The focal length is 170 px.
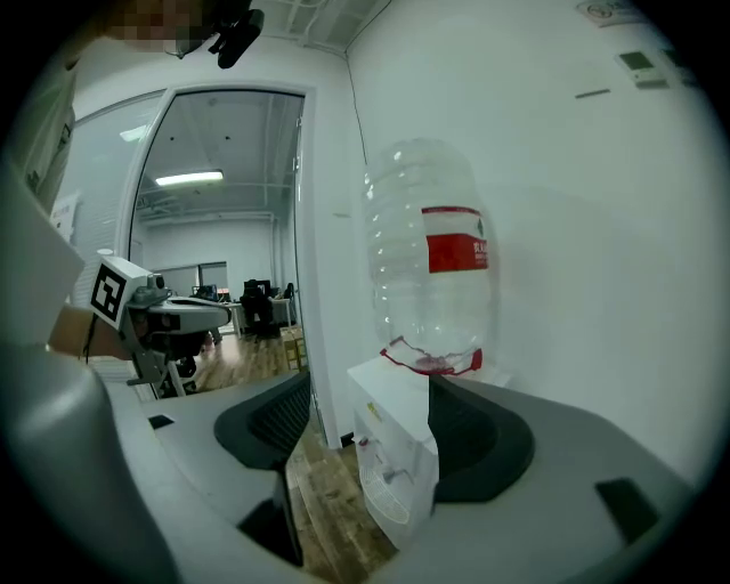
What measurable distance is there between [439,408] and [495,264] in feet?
1.278

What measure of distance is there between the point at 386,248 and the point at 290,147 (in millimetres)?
3304

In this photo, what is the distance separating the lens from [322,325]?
843mm

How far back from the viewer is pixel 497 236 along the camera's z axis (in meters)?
0.324

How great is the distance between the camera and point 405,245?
0.260 m

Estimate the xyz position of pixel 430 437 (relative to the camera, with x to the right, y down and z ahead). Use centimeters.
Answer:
(9.3, 21.2, 19.8)

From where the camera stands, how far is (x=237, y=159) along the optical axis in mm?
2191

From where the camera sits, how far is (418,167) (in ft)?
0.770

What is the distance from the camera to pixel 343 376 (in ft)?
2.965

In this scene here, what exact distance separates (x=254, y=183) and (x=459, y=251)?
164.22 inches

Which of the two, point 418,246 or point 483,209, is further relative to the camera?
point 483,209

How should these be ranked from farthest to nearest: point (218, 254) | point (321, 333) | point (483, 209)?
1. point (218, 254)
2. point (321, 333)
3. point (483, 209)

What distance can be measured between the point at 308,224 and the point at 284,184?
3.313 m

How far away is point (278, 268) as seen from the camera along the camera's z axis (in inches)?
157.61

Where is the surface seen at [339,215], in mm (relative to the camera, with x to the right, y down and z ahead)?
(-144, -403, 853)

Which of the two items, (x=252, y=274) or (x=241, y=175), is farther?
(x=252, y=274)

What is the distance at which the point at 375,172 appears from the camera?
0.281 m
